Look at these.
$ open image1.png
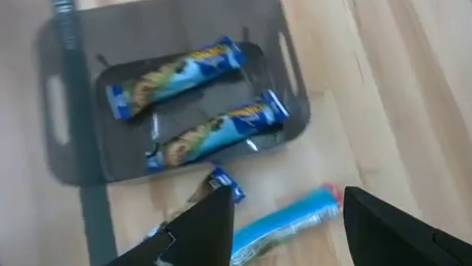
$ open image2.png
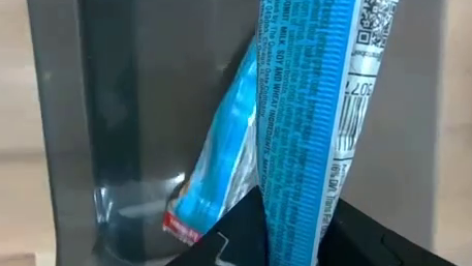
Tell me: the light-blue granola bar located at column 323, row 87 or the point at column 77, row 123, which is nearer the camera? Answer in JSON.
{"value": "light-blue granola bar located at column 323, row 87"}
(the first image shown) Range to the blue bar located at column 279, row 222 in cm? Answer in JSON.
{"value_cm": 28.1}
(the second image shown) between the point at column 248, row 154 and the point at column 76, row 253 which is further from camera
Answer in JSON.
{"value": "point at column 76, row 253"}
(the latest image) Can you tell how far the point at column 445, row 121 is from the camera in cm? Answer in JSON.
{"value_cm": 22.6}
